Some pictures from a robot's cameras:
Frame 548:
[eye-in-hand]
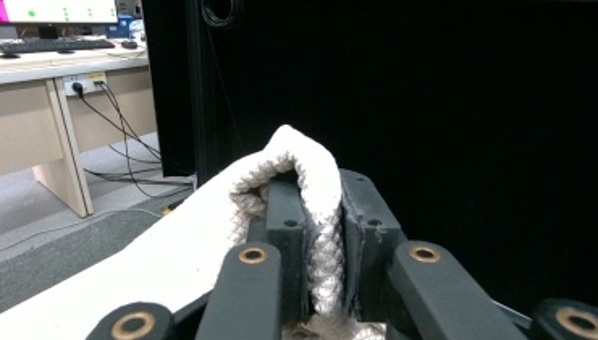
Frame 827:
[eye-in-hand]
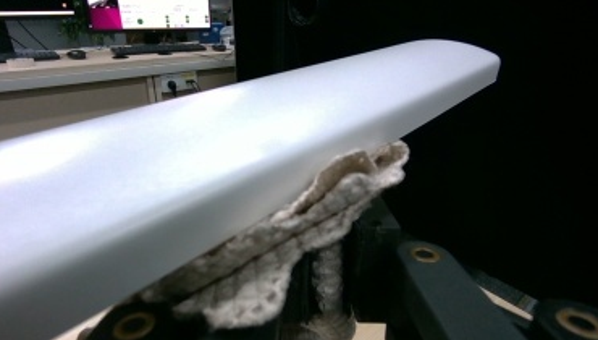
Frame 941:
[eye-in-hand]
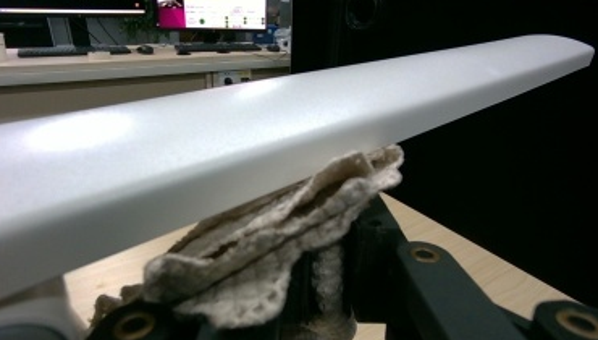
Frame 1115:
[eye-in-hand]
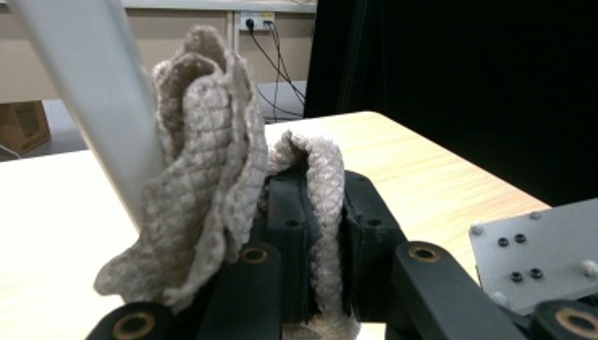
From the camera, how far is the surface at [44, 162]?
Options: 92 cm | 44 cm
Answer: 44 cm
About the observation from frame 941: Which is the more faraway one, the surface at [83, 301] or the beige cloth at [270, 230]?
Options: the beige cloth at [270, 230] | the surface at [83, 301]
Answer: the surface at [83, 301]
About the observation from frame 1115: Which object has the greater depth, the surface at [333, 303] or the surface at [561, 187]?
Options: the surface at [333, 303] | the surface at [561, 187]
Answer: the surface at [561, 187]
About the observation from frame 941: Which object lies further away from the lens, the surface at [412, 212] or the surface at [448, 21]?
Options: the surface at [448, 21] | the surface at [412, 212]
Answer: the surface at [448, 21]
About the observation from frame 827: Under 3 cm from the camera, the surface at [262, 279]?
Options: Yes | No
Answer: No
